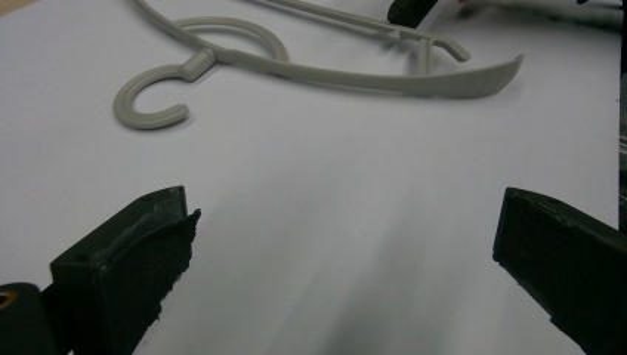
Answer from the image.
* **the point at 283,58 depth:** 26.4 cm
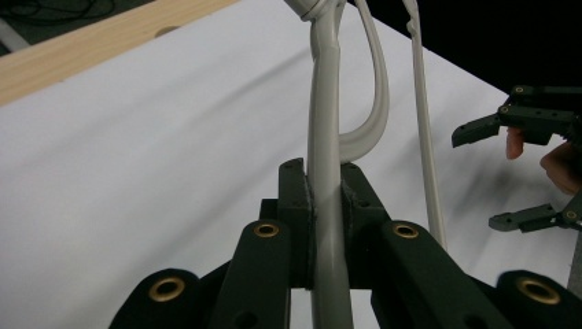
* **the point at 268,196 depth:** 27.7 cm
